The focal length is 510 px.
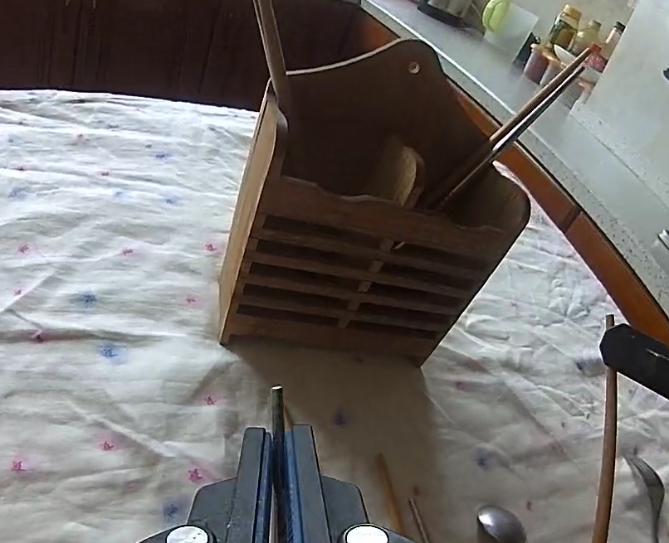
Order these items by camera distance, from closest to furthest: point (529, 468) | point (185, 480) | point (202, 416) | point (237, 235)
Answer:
1. point (185, 480)
2. point (202, 416)
3. point (237, 235)
4. point (529, 468)

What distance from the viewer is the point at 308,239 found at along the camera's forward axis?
255 millimetres

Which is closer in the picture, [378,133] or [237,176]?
[378,133]

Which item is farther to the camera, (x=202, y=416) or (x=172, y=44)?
(x=172, y=44)

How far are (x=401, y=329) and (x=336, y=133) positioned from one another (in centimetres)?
12.5

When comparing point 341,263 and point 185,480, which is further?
point 341,263

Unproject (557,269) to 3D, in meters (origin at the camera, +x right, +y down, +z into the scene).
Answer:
(0.248, -0.006, 0.533)

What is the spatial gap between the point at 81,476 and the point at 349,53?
4.277 ft

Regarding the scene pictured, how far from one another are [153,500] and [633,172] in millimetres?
1002

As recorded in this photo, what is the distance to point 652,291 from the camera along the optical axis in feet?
1.796

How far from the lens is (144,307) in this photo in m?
0.291

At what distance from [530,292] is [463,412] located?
0.639ft

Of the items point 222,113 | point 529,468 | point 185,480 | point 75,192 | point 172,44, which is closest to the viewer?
point 185,480

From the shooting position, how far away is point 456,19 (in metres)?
1.410

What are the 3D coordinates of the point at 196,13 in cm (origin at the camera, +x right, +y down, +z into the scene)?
(-33.1, -66.6, 115.9)

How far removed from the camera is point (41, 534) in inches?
6.83

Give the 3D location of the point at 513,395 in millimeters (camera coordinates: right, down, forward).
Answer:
(134, 88, 355)

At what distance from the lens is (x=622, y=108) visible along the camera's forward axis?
911 mm

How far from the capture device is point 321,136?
0.914 ft

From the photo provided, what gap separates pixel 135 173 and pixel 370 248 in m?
0.225

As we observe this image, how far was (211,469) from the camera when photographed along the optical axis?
0.231m

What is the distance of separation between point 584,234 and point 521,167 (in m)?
0.168

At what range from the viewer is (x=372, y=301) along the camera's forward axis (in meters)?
0.293
